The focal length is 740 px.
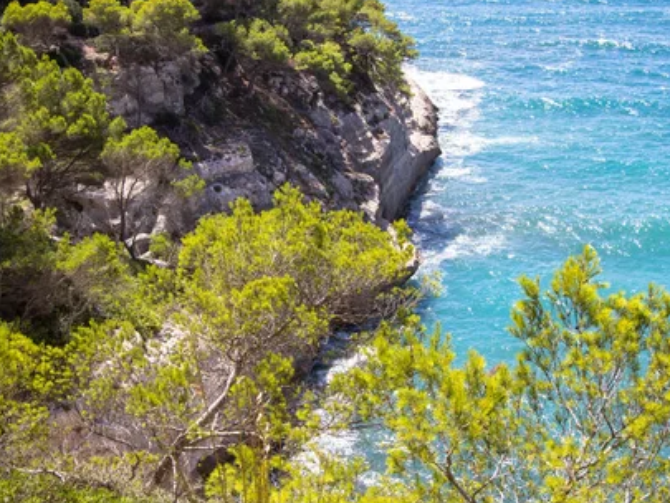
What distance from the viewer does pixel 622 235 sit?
36074 millimetres

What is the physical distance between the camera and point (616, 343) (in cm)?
978

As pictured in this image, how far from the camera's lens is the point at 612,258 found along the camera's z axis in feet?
113

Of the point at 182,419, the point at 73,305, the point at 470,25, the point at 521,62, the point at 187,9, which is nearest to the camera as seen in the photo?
the point at 182,419

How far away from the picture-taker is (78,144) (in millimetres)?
22711

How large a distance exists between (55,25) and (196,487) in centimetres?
2306

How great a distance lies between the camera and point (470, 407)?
9443 mm

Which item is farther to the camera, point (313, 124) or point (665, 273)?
point (313, 124)

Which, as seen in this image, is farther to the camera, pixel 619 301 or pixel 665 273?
pixel 665 273

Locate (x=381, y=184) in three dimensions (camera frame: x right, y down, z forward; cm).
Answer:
(240, -347, 3845)

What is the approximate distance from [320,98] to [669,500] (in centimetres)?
3426

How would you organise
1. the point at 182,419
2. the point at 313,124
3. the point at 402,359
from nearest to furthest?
the point at 402,359 < the point at 182,419 < the point at 313,124

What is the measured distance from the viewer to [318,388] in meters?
25.6

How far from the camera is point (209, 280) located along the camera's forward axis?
50.6 ft

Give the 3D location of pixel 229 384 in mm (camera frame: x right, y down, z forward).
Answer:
(-1913, 2406, 13580)

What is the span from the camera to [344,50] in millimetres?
45524

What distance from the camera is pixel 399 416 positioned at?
9743mm

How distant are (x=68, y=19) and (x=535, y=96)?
3467 centimetres

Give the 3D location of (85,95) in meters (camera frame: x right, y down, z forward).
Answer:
(-7.68, -4.81, 22.90)

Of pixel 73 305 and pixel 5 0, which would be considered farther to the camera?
pixel 5 0

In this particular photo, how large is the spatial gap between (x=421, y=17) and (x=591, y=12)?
57.3 feet

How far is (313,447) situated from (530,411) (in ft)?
12.2

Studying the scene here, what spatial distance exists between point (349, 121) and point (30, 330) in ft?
81.8
